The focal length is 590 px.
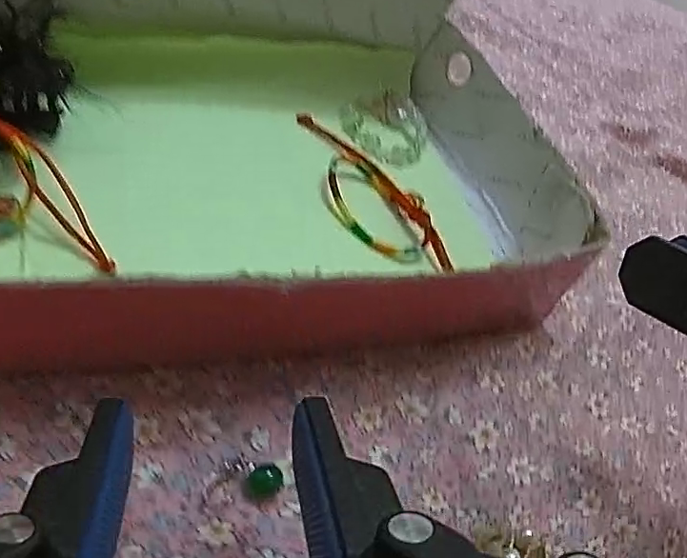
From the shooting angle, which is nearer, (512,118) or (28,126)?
(28,126)

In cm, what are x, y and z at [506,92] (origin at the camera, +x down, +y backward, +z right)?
(-8.9, -27.1, 8.3)

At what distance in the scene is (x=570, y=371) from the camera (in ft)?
0.753

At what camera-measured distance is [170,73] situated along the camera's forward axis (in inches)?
9.62

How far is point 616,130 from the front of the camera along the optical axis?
1.385 feet

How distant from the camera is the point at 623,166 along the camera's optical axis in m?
0.368

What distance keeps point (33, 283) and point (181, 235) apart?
3.47 inches

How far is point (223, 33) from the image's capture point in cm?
25.3

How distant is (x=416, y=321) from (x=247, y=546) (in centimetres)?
8.5

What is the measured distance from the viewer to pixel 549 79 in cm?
42.7

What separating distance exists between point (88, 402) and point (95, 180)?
90 millimetres

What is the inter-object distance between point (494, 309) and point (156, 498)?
0.418 feet

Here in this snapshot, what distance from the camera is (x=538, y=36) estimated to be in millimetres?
475

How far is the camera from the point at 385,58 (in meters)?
0.296

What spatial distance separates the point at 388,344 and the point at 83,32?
0.591 ft

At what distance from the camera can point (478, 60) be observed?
0.279m

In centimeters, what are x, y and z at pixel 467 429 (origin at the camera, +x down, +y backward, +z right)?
(5.0, -19.0, 4.3)

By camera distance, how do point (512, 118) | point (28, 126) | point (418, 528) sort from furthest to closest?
point (512, 118) > point (28, 126) > point (418, 528)

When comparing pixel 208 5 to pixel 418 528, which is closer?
pixel 418 528

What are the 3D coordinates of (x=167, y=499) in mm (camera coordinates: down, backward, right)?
(58, -140, -44)

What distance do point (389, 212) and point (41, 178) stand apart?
140 millimetres

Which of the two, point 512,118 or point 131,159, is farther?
point 512,118

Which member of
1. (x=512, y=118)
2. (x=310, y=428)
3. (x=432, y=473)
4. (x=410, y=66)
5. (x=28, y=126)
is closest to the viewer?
(x=310, y=428)
